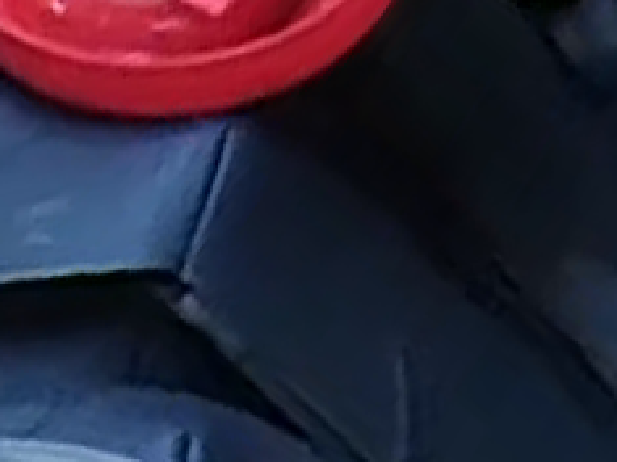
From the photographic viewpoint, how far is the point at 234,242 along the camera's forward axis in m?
0.47

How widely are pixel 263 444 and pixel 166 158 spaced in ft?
0.24

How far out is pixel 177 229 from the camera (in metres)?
0.47

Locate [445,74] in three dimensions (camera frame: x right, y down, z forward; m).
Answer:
(0.038, -0.044, 0.555)

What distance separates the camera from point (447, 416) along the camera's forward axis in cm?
51.3

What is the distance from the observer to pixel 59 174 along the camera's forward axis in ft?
1.55

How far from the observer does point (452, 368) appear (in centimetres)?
52.5

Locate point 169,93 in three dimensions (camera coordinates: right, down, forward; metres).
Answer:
(-0.033, -0.033, 0.474)

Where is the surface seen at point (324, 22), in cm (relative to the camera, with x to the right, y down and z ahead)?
(0.4, -5.0, 47.1)

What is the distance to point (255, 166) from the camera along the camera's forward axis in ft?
1.58

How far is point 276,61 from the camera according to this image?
46.7cm

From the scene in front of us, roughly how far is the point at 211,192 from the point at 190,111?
0.02 metres

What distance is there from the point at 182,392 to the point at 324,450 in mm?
38

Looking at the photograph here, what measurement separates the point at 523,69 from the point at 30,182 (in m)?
0.17

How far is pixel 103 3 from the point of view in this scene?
483 mm

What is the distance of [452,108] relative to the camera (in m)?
0.55
